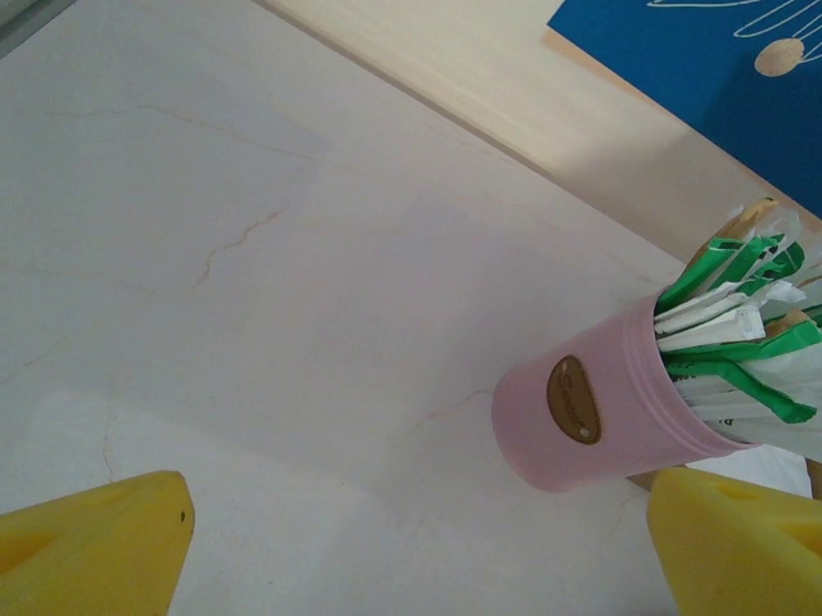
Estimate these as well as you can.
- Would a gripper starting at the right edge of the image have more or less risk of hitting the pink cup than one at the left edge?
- More.
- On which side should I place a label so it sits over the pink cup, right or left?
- Right.
